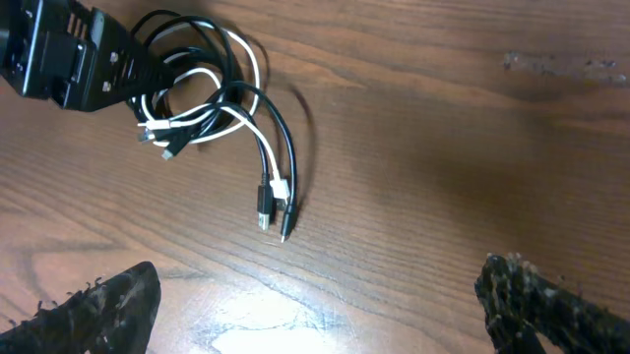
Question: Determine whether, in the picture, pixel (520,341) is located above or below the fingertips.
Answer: below

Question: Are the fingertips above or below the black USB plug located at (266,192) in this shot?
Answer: below

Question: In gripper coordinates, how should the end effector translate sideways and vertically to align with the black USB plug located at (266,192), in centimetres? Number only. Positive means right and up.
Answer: [-3.6, -4.2]

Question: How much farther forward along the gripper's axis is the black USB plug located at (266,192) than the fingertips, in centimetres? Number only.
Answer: 14.5

